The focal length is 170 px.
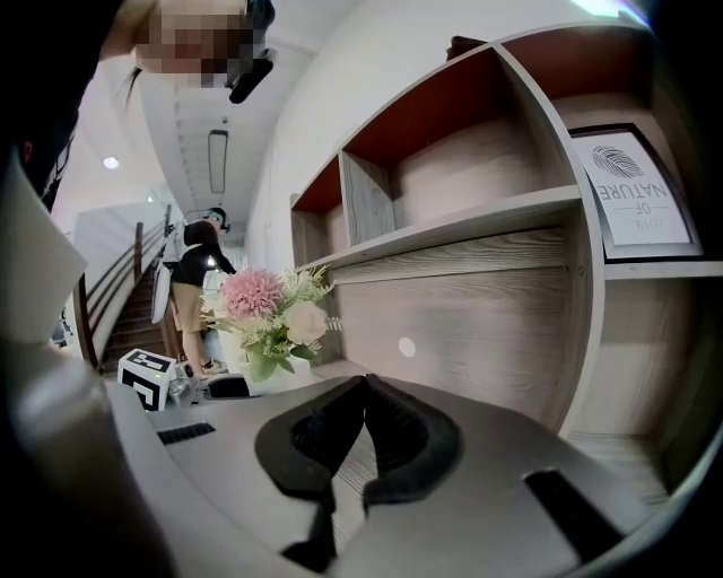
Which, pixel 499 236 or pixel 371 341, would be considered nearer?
pixel 499 236

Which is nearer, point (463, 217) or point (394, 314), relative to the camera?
point (463, 217)

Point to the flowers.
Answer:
(271, 314)

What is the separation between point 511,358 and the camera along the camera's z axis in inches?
8.03

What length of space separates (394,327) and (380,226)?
231mm

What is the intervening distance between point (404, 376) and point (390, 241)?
329mm

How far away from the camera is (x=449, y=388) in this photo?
11.44 inches

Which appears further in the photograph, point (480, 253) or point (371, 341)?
point (371, 341)

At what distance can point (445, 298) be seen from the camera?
0.288 meters

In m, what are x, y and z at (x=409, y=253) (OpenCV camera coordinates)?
(0.093, -0.067, 0.330)

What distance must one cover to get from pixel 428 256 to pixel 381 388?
0.260 metres

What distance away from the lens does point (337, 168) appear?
0.335 metres

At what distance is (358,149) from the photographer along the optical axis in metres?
0.279

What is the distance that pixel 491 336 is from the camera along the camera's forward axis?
0.229 m

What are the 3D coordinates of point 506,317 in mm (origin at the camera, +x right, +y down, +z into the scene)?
(216, 46, 210)

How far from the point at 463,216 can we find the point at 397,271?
0.226 meters

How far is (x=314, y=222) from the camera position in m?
0.570

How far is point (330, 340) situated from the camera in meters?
0.595
